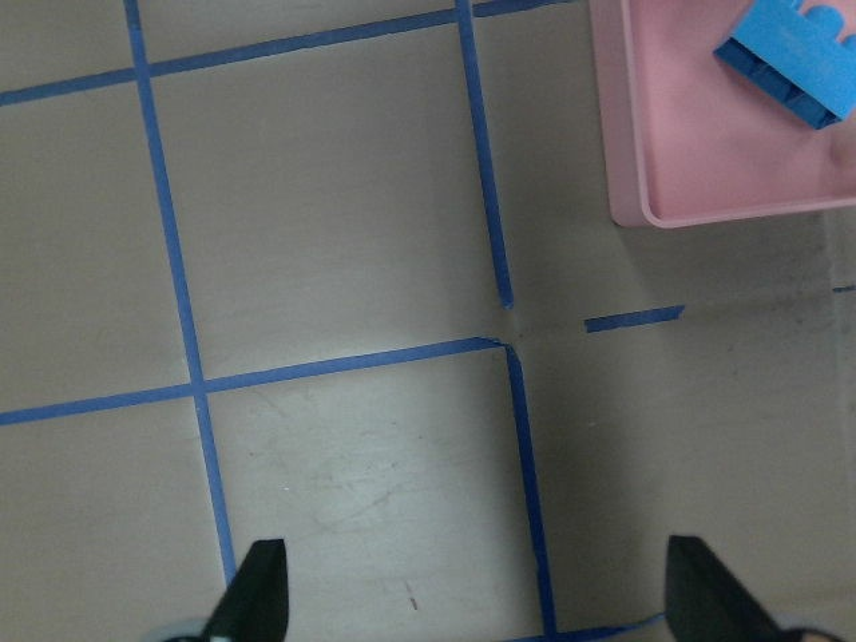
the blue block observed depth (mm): 407
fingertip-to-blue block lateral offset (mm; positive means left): -219
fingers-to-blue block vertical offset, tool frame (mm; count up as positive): 208
